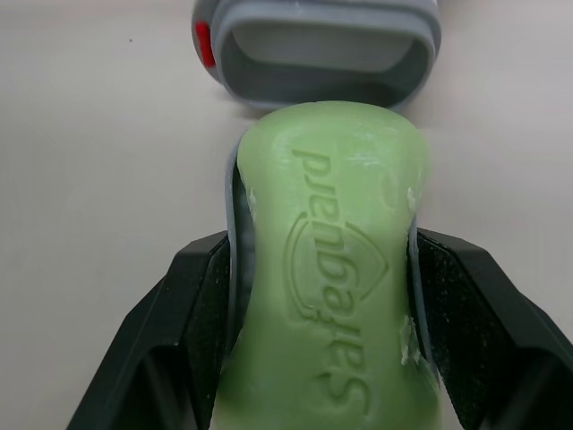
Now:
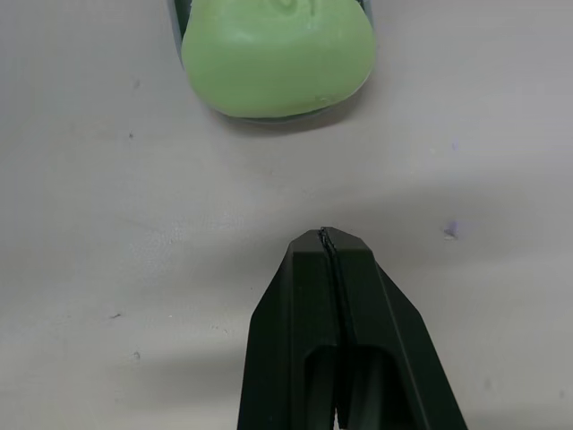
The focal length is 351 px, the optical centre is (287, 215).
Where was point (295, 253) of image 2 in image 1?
on the gripper
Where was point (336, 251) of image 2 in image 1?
on the gripper
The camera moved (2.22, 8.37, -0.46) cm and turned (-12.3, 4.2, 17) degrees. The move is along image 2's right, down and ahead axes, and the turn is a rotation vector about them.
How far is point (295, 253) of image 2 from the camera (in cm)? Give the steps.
Match in image 1: it moves with the camera, so can't triangulate
Estimated depth ≈ 8.1 cm
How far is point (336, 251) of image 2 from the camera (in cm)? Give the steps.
Match in image 1: it moves with the camera, so can't triangulate
Estimated depth ≈ 7.9 cm
